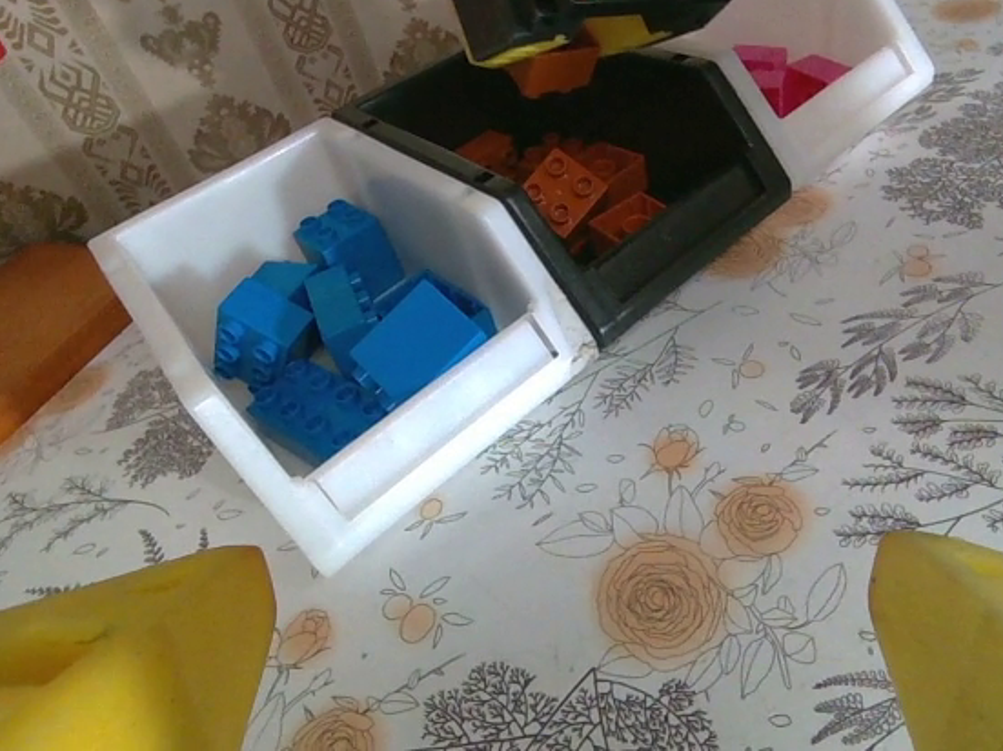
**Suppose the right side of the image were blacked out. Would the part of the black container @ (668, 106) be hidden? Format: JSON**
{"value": "yes"}

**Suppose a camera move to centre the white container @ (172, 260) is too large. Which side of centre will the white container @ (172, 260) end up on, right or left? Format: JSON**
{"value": "right"}

